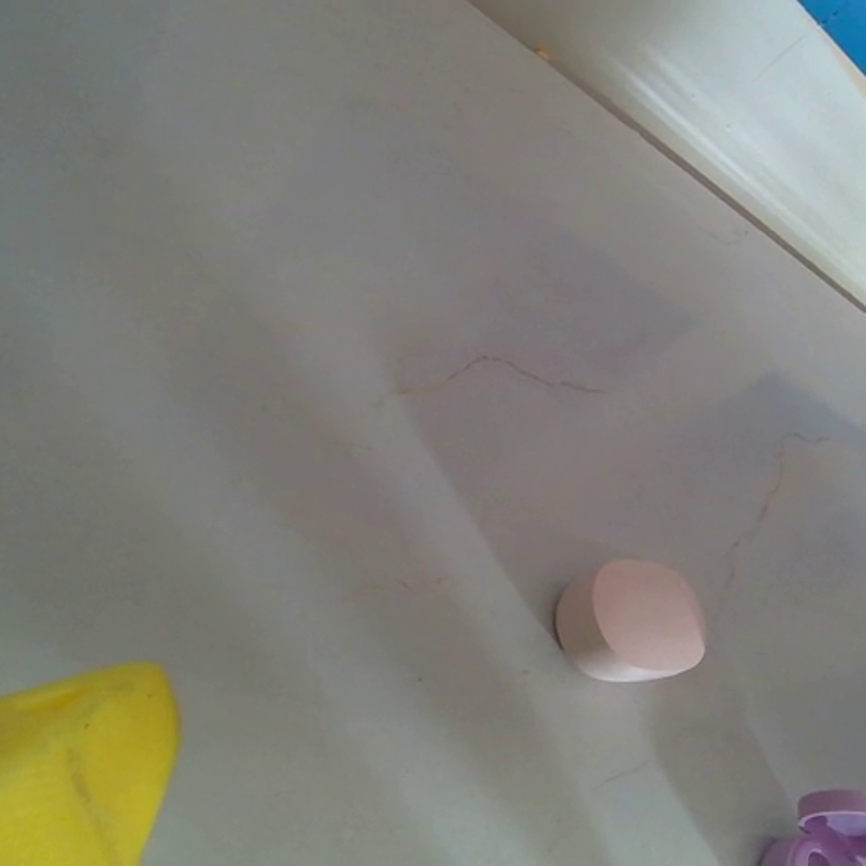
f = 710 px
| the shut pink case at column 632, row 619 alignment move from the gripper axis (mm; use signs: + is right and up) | (37, -91) |
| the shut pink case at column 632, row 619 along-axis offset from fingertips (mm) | 121 |
